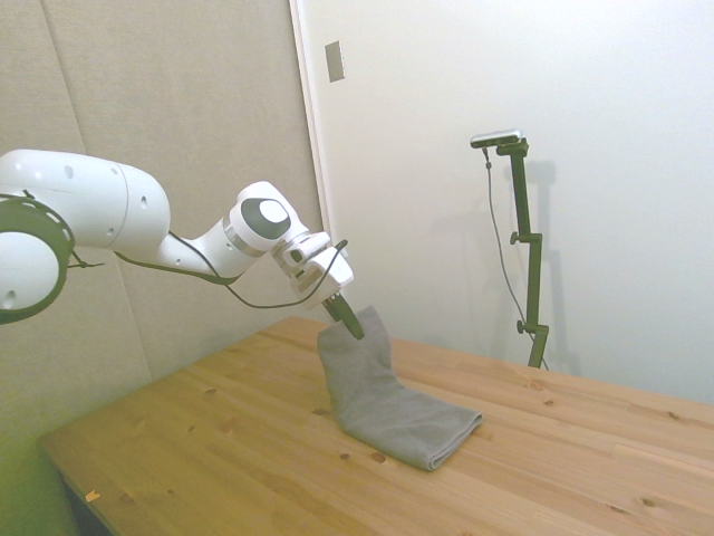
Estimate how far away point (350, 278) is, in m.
0.751
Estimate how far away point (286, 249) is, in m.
0.792
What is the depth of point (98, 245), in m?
0.534
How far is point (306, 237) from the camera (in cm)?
80.0
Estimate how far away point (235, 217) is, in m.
0.708
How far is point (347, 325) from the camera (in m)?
0.826
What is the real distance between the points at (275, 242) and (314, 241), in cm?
6.6
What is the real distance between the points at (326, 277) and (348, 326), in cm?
11.5
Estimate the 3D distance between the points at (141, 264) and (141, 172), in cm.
15.4
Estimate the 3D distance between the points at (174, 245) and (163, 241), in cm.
2.3
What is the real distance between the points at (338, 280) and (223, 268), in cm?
19.6
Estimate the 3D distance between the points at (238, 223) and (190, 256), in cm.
9.6
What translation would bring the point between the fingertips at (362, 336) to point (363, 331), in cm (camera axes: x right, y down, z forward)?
0.2, -1.1, -0.5
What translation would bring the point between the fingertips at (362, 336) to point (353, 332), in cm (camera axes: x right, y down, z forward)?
-1.7, -1.0, -0.8
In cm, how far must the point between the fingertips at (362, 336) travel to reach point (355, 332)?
2.1
